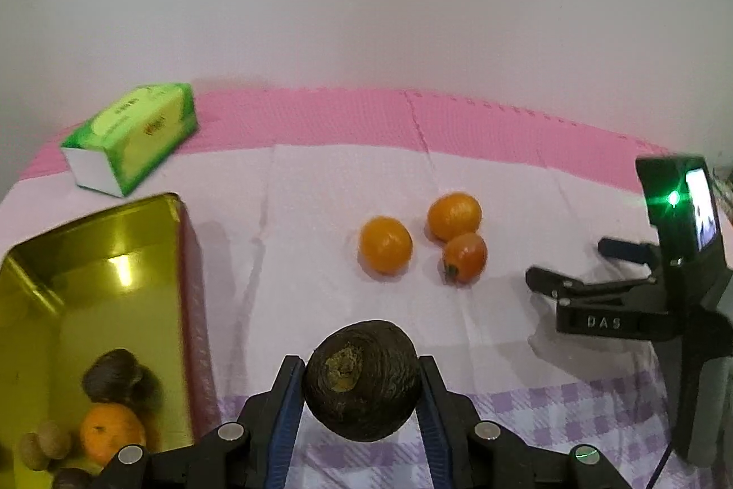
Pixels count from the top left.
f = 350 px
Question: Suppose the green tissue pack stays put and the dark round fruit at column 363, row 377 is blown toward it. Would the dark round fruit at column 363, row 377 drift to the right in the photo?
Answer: no

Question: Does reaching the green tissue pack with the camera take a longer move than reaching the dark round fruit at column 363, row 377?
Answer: yes

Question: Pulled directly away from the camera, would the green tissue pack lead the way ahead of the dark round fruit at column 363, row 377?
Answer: yes

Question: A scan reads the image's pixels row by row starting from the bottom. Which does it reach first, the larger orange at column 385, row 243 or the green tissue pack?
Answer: the larger orange

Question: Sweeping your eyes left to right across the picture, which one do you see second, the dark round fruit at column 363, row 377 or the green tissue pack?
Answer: the dark round fruit

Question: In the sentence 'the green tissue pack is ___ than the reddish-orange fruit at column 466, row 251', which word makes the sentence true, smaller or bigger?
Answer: bigger

